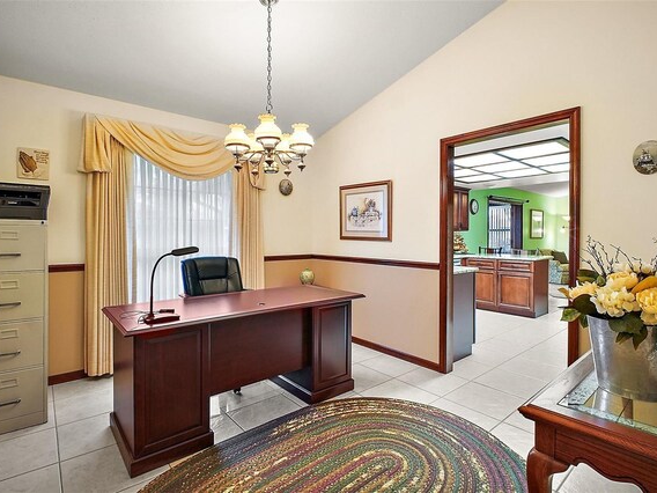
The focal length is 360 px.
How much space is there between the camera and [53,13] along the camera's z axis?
7.85 ft

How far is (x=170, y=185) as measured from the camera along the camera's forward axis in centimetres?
371

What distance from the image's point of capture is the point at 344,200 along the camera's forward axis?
173 inches

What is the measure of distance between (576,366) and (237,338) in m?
1.94

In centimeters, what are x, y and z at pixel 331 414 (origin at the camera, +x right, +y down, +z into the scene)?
(2, 120, 256)

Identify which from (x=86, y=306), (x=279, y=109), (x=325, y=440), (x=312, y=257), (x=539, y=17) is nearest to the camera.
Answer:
(x=325, y=440)

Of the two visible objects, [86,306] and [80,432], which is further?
[86,306]

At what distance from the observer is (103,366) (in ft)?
10.7

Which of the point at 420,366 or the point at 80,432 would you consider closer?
the point at 80,432

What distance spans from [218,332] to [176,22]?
7.19 feet

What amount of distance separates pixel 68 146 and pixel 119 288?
131cm

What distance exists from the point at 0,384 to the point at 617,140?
435 centimetres

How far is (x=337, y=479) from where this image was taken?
190cm

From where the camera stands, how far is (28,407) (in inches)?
97.2

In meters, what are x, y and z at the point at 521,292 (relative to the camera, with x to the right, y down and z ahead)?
(2.98, 0.71, 5.52)

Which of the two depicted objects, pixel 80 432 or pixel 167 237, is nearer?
pixel 80 432

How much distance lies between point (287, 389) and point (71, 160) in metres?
2.72

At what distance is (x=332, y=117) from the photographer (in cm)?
429

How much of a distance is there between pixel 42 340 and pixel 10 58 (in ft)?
6.82

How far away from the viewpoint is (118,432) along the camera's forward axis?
2.27 meters

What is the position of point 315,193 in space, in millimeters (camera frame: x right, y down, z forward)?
(-175, -710, 4872)

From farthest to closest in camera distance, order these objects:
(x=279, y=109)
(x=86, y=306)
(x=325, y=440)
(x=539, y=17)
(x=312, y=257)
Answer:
(x=312, y=257) → (x=279, y=109) → (x=86, y=306) → (x=539, y=17) → (x=325, y=440)

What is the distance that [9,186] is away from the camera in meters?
2.55
